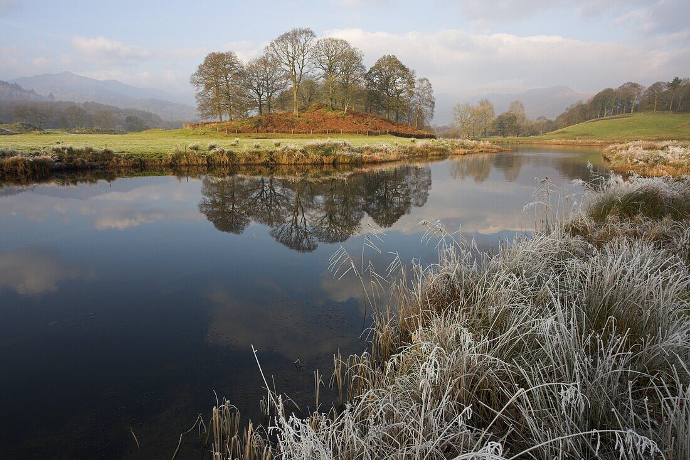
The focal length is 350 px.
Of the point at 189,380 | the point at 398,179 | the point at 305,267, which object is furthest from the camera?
the point at 398,179

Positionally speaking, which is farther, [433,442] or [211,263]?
[211,263]

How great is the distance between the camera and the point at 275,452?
2650 millimetres

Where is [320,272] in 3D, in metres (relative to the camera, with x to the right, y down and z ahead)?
(-0.42, 0.73, 5.97)

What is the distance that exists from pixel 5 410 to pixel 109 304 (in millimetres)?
2047

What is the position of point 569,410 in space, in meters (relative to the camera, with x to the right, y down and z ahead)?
(1.41, 1.13, 2.20)

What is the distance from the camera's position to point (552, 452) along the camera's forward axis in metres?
1.98

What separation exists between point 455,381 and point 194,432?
2.12 meters

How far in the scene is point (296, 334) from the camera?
4164 millimetres

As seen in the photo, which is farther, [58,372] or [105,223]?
[105,223]

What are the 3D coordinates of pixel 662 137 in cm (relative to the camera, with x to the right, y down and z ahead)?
(4366, -1276, 4812)

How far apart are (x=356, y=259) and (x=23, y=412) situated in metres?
4.72

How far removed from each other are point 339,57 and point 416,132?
15192mm

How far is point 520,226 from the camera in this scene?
8.53m

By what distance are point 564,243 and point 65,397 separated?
20.8ft

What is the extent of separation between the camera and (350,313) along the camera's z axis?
4.64 meters

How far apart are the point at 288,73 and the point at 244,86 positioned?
6.36 m

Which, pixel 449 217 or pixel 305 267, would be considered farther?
pixel 449 217

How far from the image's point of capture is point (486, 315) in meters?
3.57

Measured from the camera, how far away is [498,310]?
346cm

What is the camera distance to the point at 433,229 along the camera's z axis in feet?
26.3

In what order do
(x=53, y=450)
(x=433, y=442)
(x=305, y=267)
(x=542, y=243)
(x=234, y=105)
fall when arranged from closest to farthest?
(x=433, y=442), (x=53, y=450), (x=542, y=243), (x=305, y=267), (x=234, y=105)

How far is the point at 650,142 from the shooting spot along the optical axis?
2909 centimetres
